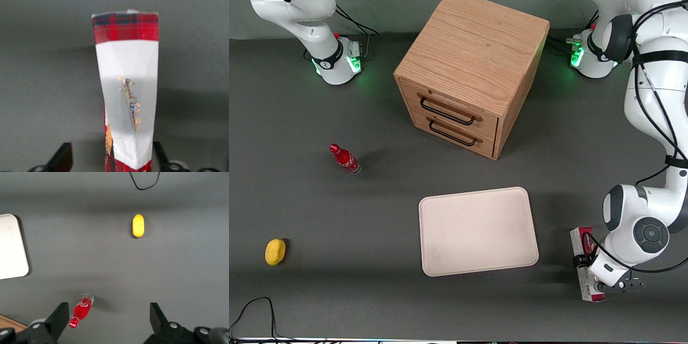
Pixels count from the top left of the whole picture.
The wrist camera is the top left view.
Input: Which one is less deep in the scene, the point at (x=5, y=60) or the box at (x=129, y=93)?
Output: The box at (x=129, y=93).
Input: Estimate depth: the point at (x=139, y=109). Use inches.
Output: 3.8 in.
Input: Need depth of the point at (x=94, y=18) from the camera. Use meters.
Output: 0.099 m.
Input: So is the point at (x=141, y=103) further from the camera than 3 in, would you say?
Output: Yes.
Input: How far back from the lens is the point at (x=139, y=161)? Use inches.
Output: 3.9 in.
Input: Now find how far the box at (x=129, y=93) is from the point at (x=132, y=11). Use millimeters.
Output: 142 mm.
